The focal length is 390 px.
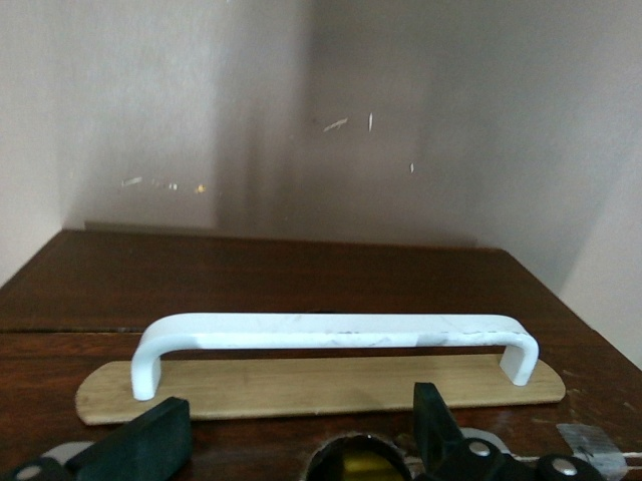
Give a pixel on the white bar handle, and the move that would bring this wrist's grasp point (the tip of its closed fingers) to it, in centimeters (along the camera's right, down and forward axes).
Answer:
[332, 332], offset (1.3, -3.0, -1.9)

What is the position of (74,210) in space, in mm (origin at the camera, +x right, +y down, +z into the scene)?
(-171, -23, 264)

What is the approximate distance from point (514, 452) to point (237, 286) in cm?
16.0

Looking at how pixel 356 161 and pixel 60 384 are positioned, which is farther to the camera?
pixel 356 161

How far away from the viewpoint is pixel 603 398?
0.187 metres

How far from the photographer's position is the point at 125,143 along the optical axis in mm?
249

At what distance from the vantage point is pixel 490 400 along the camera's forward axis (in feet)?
0.552

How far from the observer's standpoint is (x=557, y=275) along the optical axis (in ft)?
1.168

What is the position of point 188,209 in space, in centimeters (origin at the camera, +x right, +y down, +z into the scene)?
(-9.7, -2.5, 27.6)

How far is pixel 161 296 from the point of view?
21.1cm

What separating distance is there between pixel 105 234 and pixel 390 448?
0.746 feet

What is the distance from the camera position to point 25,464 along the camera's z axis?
10.6cm

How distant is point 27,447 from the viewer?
0.435 ft

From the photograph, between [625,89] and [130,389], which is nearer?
[130,389]

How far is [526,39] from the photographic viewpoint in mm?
254

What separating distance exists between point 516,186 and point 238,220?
0.713 ft

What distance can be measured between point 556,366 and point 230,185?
227 mm

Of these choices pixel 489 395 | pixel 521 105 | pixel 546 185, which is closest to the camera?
pixel 489 395
